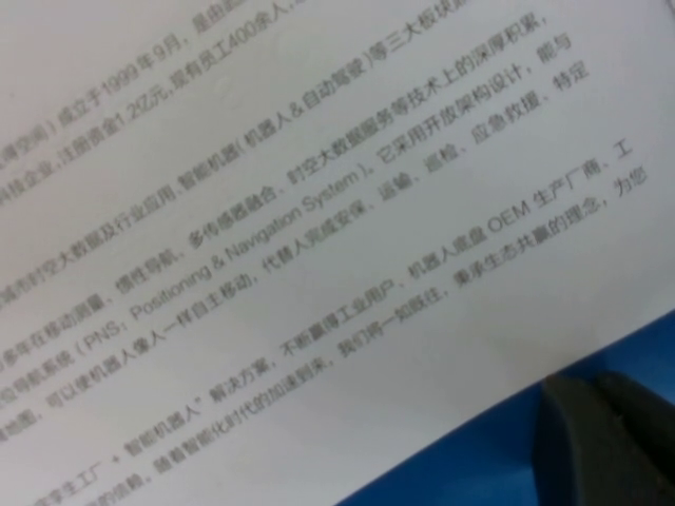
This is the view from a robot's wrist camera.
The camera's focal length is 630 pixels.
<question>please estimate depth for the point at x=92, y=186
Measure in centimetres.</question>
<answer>11.1</answer>
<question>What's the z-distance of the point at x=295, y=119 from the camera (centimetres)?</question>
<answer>10.8</answer>
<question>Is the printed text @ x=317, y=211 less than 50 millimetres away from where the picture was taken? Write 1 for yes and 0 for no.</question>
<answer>0</answer>
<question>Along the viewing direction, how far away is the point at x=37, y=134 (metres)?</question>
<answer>0.112</answer>
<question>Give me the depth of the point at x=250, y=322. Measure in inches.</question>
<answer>4.4</answer>
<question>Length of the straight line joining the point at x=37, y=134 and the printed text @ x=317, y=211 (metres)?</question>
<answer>0.051</answer>
